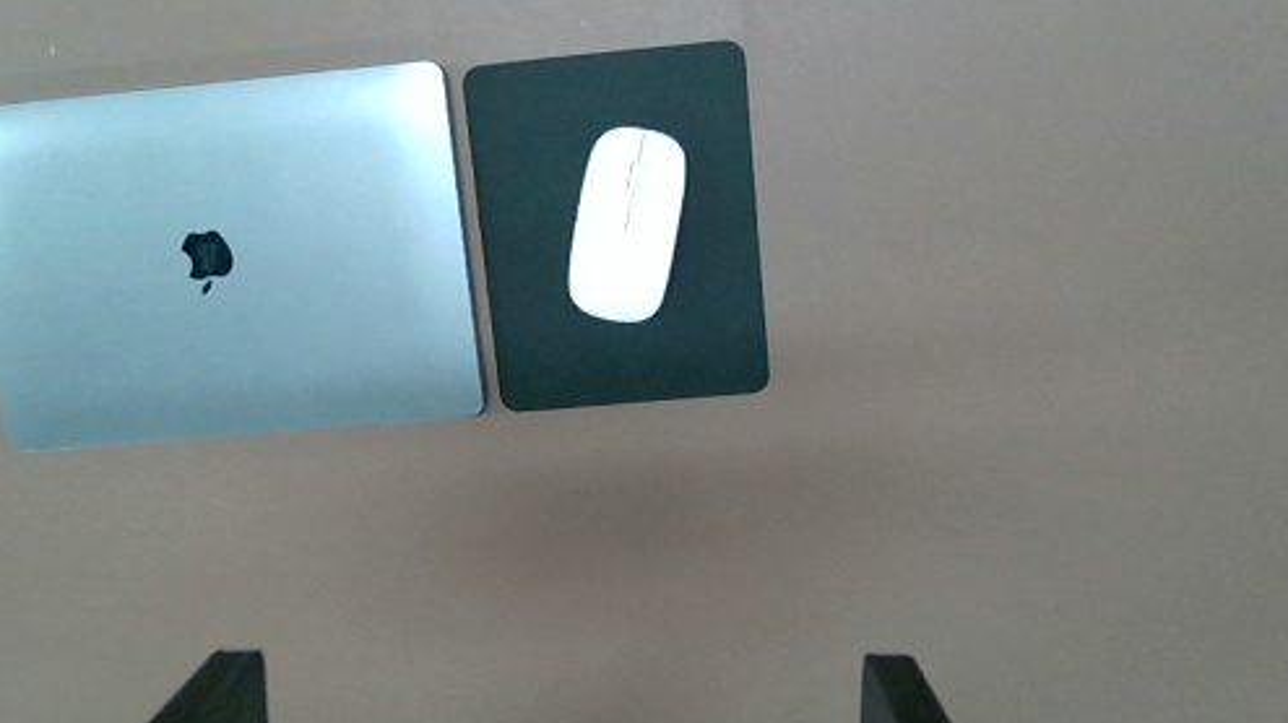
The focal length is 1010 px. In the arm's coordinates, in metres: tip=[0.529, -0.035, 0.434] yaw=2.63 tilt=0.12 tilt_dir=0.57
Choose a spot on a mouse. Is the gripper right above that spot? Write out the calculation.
Mouse: at (625, 235)
Where the gripper would land: (655, 259)
Gap right in the image ≈ -0.017 m
Gap up in the image ≈ 0.014 m
Image right, in the arm's axes = (cos(yaw), sin(yaw)) = (cos(2.63), sin(2.63)) = (-0.872, 0.490)
Image up, in the arm's axes = (-sin(yaw), cos(yaw)) = (-0.490, -0.872)
Move = gap right · image right + gap up · image up = -0.017 · (-0.872, 0.490) + 0.014 · (-0.490, -0.872) = (0.008, -0.021) m
Target = tip + move = (0.529, -0.035) + (0.008, -0.021) = (0.537, -0.056) m
Length of the move = √(0.008² + (-0.021)²) = 0.022 m
Lined up (within 0.02 m)? 0.022 ≥ 0.02, so no
